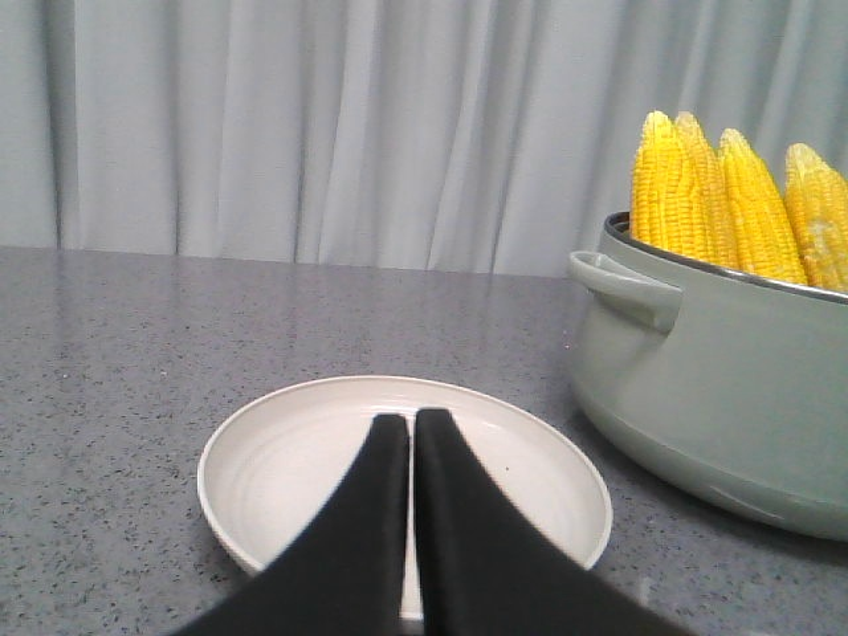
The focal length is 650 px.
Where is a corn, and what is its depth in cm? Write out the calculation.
Location: (766, 244)
Edges: (733, 216), (782, 201)
Size in pixels = sqrt((782 - 733)^2 + (216 - 201)^2) = 51 px
True size: about 3.6 cm
Depth = focal length * true size / size in pixels = 650 * 3.6 / 51 = 45.9 cm
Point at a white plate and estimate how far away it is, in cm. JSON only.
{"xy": [274, 460], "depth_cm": 34.4}
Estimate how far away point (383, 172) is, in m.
0.763
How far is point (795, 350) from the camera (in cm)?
30.7
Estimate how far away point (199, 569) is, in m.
0.282
